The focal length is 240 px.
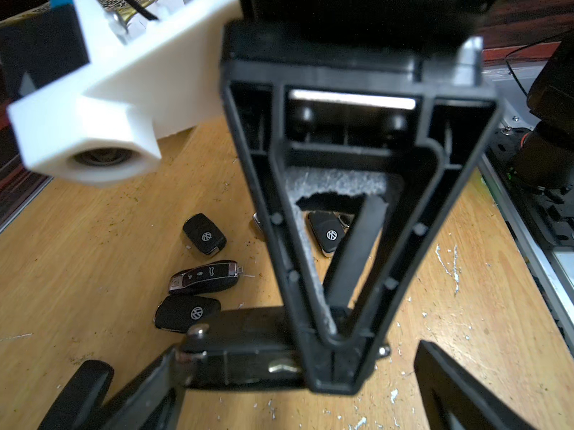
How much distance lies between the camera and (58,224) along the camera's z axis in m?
0.375

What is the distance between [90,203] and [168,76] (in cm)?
42.3

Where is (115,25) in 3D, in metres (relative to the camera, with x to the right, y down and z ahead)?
(-0.052, -0.054, 0.076)

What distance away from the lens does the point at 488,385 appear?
0.632ft

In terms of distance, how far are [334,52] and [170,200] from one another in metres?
0.371

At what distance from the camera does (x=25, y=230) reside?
375 millimetres

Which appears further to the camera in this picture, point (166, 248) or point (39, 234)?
point (39, 234)

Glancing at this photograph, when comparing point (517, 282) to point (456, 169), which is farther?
point (517, 282)

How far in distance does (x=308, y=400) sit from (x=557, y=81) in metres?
0.375

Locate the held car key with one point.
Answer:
(243, 353)

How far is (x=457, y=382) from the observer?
2.71 inches

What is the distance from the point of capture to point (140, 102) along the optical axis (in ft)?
0.257

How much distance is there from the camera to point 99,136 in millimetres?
74

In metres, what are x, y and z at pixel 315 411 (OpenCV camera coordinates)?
(0.024, 0.154, 0.199)

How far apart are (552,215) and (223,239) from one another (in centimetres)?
38.5

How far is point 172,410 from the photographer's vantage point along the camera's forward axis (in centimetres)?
9.1

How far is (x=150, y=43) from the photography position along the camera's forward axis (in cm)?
6.7

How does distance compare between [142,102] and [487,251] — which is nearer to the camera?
[142,102]
